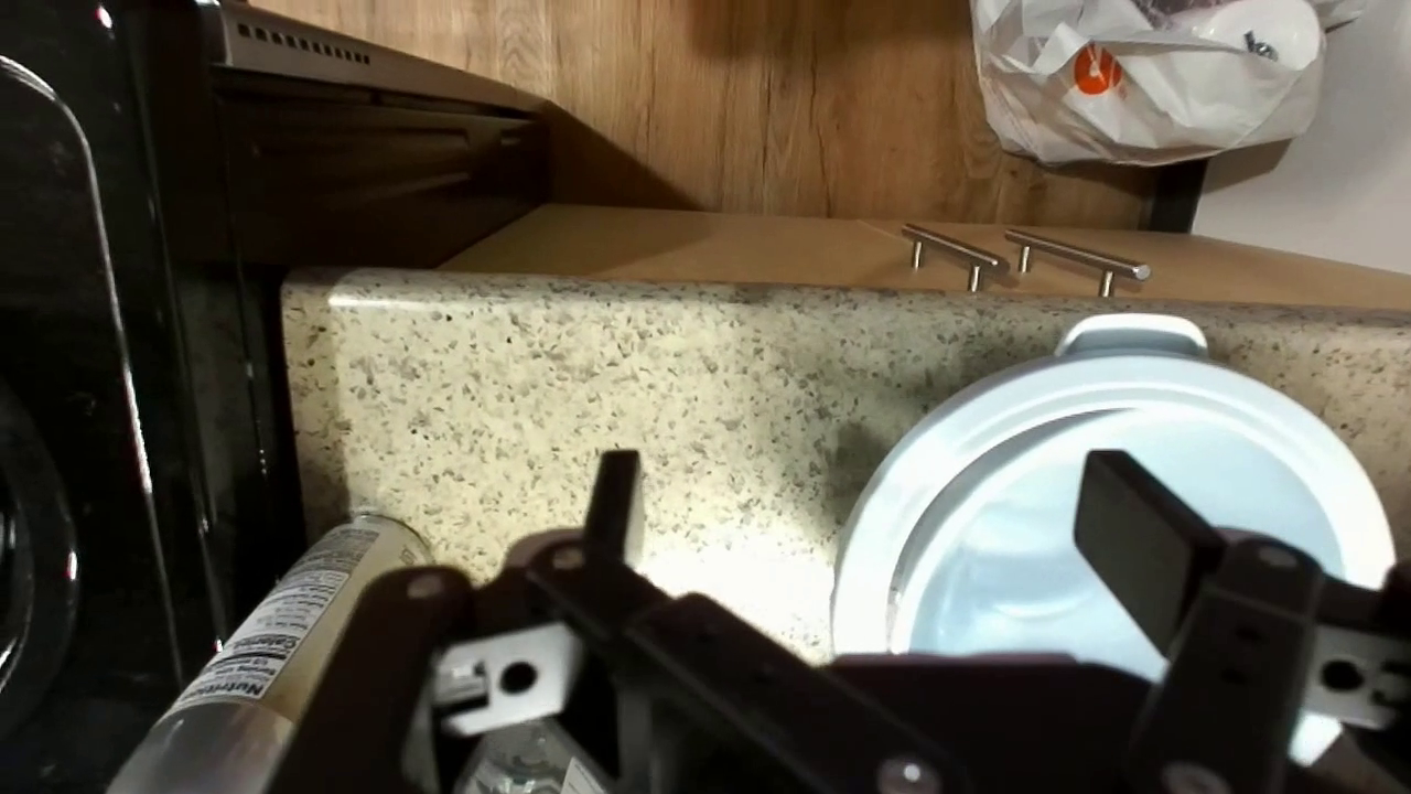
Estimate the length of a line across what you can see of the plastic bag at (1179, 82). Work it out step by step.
Actual size ≈ 39.4 cm
Edge pixels: (980, 82), (1320, 82)
Size in pixels = 1320 − 980 = 340 px
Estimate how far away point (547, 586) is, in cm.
10.9
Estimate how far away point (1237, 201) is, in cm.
100.5
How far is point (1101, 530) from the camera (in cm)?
15.2
